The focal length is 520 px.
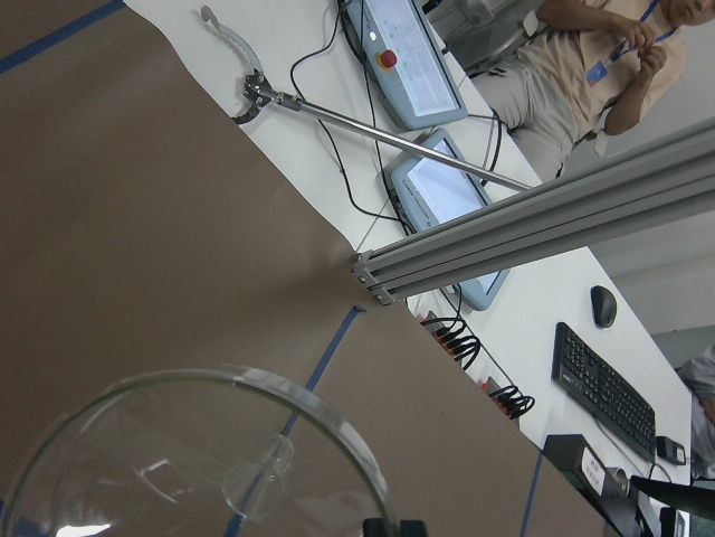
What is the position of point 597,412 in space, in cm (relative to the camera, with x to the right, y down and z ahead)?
(46.8, 27.7, 101.3)

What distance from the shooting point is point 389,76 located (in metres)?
0.883

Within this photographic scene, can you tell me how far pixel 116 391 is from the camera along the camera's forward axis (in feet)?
0.763

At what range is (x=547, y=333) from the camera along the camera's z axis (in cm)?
101.0

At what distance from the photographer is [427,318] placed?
2.582 feet

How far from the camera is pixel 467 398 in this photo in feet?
2.272

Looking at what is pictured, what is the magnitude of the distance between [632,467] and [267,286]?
962 mm

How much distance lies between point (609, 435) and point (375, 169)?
0.736m

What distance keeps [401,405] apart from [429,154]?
0.440m

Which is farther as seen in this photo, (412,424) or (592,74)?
(592,74)

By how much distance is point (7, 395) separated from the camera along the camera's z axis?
37.0 cm

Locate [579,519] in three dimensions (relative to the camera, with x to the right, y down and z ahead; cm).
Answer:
(33.7, 37.8, 78.6)

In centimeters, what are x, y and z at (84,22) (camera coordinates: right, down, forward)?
(-25.2, -22.8, 47.6)

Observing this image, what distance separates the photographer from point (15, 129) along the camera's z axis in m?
0.417

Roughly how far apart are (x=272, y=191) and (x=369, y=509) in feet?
1.379

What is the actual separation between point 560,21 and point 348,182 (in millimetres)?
1386

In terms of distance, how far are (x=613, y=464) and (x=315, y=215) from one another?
85.5 cm

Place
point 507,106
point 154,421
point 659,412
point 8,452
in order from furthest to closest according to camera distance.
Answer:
1. point 507,106
2. point 659,412
3. point 8,452
4. point 154,421

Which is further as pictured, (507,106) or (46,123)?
(507,106)

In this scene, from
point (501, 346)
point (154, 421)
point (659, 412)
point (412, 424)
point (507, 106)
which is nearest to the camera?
point (154, 421)

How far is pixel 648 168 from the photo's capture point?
1.292 ft

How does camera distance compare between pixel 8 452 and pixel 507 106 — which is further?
pixel 507 106

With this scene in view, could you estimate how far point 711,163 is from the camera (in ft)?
1.214
